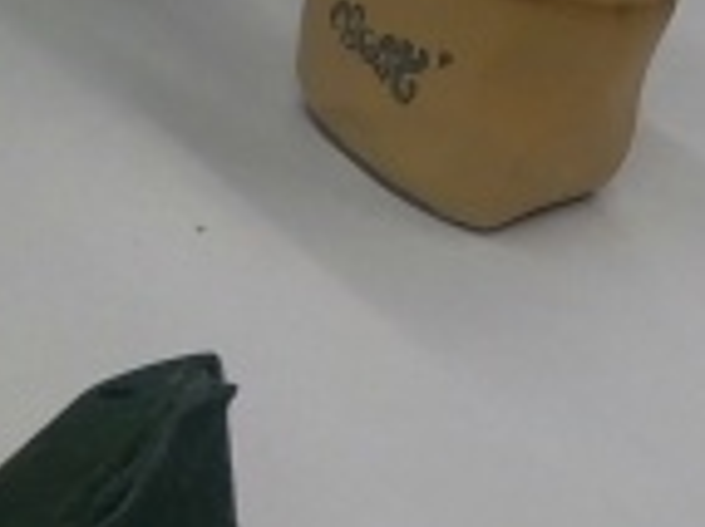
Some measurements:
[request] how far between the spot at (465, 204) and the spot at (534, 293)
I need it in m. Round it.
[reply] 0.03
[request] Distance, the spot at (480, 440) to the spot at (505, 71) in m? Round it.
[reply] 0.08
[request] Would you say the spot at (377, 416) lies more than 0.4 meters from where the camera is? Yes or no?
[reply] no
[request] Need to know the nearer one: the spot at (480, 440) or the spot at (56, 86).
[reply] spot at (480, 440)
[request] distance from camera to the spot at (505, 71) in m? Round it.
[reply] 0.23
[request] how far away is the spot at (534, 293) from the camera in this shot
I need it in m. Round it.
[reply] 0.23
